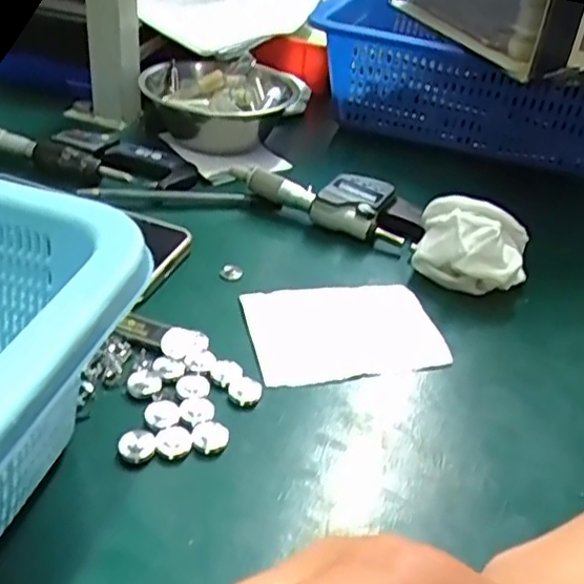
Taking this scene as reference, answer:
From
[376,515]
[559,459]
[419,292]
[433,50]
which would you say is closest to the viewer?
[376,515]

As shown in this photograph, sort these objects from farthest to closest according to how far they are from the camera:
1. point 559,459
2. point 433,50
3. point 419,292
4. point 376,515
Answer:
point 433,50, point 419,292, point 559,459, point 376,515

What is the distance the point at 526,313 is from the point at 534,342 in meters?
0.034

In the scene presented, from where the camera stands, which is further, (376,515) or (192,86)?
(192,86)

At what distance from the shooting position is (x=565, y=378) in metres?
0.360

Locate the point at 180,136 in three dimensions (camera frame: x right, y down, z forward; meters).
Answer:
(-0.091, -0.127, 0.538)

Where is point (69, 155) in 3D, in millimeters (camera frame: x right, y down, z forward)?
(-161, -99, 480)

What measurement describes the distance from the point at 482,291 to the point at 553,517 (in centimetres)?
15.7

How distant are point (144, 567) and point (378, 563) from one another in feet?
0.459

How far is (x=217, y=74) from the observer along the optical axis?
1.808 feet

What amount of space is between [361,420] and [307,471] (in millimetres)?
42

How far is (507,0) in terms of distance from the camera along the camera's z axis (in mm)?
462

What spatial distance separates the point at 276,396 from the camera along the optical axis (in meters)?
0.327

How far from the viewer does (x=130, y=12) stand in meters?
0.526

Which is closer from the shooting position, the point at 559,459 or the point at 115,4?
the point at 559,459

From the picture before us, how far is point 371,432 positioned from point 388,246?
16.8 cm

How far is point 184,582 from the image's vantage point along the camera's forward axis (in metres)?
0.246

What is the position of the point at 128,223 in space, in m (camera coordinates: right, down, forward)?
(-0.061, -0.026, 0.247)

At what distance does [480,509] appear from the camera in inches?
11.12

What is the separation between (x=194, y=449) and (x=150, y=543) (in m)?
0.048

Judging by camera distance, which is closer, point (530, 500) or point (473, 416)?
point (530, 500)

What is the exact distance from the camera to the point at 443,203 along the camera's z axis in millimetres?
400

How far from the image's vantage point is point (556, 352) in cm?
37.4
